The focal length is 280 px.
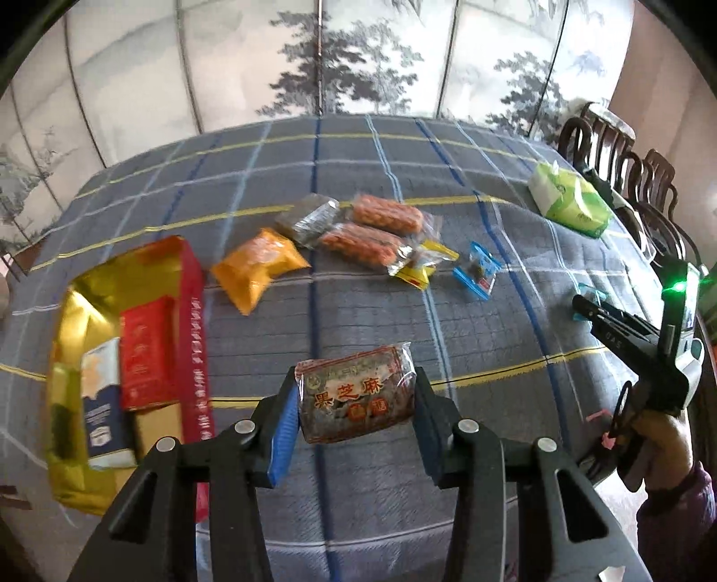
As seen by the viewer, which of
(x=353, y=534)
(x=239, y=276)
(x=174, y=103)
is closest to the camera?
(x=353, y=534)

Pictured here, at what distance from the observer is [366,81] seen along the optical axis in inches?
30.08

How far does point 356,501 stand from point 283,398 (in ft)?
0.396

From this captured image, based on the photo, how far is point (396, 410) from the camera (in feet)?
0.328

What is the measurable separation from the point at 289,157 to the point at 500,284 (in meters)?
0.351

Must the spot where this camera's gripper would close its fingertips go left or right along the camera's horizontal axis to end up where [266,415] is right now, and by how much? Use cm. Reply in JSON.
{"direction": "left", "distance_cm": 2.9}

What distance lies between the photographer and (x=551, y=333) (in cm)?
22.7

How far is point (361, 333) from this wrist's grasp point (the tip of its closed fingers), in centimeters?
9.2

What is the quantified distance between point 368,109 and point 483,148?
25.18 inches

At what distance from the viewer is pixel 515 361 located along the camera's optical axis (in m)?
0.212

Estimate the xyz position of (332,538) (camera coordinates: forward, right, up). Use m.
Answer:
(0.134, -0.017, -0.157)

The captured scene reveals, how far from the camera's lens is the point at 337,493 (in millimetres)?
154

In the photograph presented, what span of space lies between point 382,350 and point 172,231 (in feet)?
1.057

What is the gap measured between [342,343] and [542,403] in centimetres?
18.4

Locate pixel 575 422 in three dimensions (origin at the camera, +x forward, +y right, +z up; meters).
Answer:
(0.177, 0.200, -0.109)

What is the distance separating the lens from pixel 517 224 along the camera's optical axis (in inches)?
11.99

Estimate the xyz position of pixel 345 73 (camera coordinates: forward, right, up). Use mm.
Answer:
(720, -41, 816)

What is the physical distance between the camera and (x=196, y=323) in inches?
7.78

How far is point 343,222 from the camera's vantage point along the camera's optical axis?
0.903ft

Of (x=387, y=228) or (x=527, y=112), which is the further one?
(x=527, y=112)

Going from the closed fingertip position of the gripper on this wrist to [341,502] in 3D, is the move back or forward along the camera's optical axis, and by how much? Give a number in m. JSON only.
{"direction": "forward", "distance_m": 0.020}

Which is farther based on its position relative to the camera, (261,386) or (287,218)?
(287,218)

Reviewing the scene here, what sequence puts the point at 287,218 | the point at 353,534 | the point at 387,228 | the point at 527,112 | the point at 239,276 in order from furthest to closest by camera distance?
the point at 527,112
the point at 387,228
the point at 287,218
the point at 239,276
the point at 353,534

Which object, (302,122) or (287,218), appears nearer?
(287,218)

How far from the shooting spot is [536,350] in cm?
21.7

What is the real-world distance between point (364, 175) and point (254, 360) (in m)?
0.280

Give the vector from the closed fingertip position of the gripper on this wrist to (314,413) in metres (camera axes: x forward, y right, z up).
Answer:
(-0.033, -0.016, -0.006)
